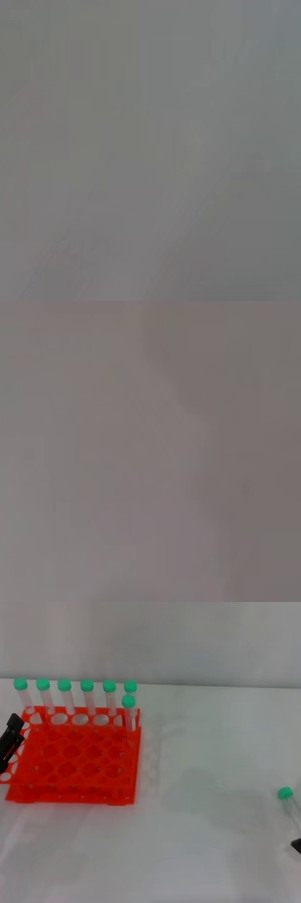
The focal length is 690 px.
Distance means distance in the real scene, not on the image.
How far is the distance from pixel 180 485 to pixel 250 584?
0.158ft

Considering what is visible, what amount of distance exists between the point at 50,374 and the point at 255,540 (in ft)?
0.379

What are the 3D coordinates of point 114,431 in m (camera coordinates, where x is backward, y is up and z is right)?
(-0.289, 0.008, -0.015)

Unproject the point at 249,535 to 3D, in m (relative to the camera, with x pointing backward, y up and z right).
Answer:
(-0.264, -0.032, 0.038)

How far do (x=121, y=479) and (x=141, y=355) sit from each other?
60 millimetres

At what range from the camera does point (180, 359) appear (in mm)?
302

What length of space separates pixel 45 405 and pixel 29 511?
0.048 meters

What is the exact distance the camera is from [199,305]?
31.4 cm

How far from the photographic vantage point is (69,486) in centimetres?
28.0

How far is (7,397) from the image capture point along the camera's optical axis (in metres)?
0.300

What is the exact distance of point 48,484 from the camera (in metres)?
0.281

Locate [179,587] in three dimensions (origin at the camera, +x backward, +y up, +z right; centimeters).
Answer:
(-25.7, -5.1, 1.1)

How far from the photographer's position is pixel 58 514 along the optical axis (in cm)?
27.5

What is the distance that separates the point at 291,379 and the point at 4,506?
0.130m

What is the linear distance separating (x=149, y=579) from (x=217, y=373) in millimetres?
95

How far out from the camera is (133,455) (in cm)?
28.4

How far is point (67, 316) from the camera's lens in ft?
1.041

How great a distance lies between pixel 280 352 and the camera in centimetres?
29.9
